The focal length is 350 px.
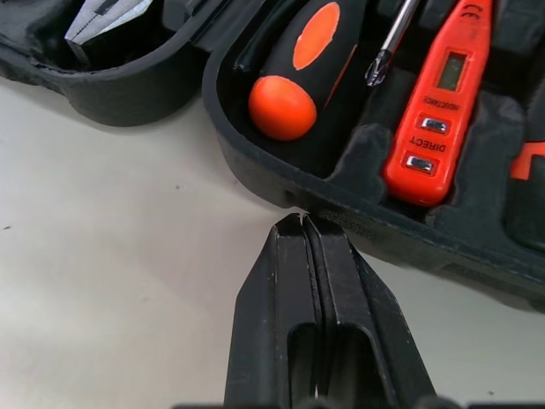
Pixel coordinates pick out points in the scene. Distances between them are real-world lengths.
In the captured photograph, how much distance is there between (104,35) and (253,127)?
0.167ft

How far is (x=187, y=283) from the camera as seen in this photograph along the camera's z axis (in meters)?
0.099

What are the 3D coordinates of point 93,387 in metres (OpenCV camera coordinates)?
(-0.047, 0.048, 0.090)

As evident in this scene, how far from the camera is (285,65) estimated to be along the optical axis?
100mm

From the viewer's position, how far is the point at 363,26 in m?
0.117

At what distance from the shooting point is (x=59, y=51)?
0.343 feet

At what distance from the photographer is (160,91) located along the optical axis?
107 mm

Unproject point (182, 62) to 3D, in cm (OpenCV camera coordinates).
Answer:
(-2.7, -4.3, 10.4)

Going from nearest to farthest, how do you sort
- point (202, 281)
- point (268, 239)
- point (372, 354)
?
point (372, 354) < point (268, 239) < point (202, 281)

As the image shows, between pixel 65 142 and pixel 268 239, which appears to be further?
pixel 65 142

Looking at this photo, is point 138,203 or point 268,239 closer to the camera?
point 268,239

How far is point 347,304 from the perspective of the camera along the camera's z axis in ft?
0.199

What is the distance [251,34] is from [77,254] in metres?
0.083

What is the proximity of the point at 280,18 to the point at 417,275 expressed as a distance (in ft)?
0.291

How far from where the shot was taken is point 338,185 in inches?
3.62

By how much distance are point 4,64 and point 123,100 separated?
0.128 feet

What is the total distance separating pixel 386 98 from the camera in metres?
0.108
